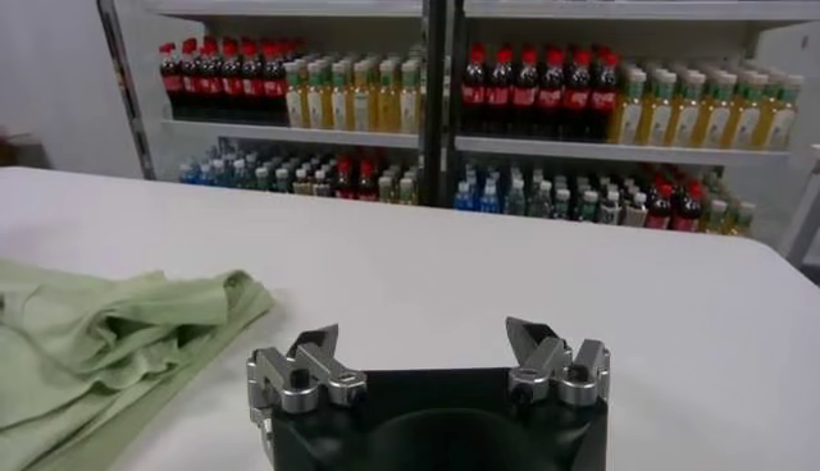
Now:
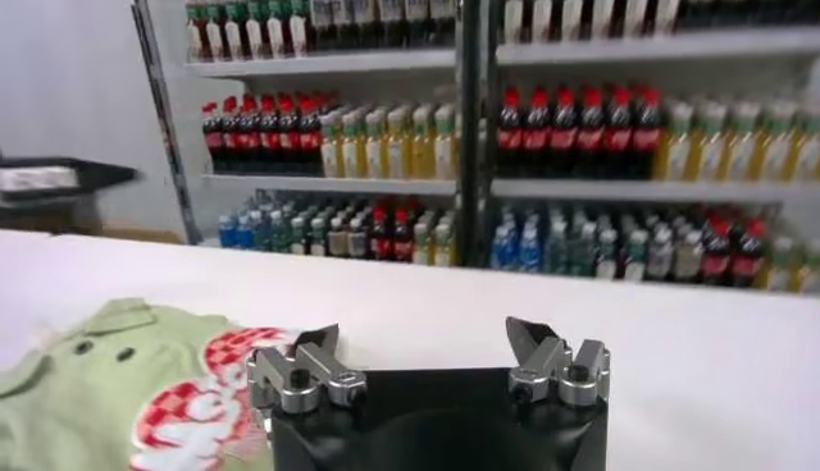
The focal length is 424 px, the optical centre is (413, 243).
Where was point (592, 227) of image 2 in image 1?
[549, 185]
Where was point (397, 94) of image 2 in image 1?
[364, 45]
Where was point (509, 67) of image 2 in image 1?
[476, 20]
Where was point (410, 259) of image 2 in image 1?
hidden
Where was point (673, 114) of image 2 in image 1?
[628, 77]
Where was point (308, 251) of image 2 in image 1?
hidden
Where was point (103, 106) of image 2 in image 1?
[46, 42]
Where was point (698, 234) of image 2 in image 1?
[646, 195]
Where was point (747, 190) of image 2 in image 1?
[692, 152]
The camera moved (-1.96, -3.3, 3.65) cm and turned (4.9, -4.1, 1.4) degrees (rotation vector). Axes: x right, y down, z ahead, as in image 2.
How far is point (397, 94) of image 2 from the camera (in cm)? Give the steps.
Same point in image 1: (364, 45)
Lens distortion: small
With the camera's turn undone = (364, 45) rotated by (-4.9, 4.1, -1.4) degrees = (392, 89)
Disparity in x = 392 - 397 = -5 px, too small to triangulate
Depth by eye ~ 149.9 cm
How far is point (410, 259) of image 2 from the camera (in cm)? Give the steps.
Same point in image 1: hidden, so can't triangulate
Depth by eye ~ 139.2 cm
